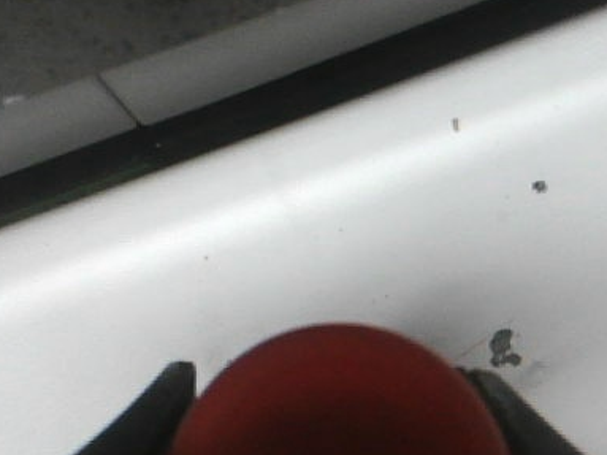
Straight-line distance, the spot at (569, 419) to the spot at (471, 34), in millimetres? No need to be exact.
about 86mm
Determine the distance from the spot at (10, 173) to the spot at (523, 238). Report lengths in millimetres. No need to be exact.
about 113mm
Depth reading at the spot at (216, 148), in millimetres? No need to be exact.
about 178mm
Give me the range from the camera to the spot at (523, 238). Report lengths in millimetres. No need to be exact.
about 162mm
